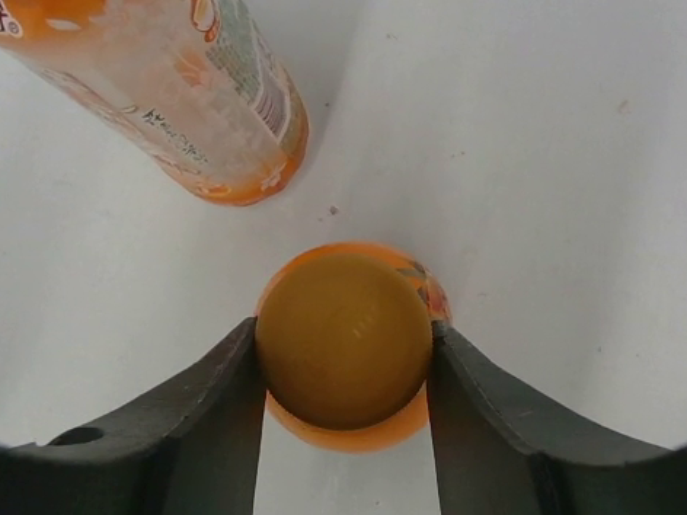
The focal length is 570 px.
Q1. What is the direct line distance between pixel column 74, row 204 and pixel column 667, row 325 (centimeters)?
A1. 27 cm.

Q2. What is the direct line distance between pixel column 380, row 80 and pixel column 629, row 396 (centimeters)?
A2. 17 cm.

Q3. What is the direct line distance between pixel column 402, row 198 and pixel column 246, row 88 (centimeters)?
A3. 10 cm.

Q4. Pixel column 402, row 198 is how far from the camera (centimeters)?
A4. 25 cm.

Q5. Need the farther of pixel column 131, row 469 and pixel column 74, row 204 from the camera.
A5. Pixel column 74, row 204.

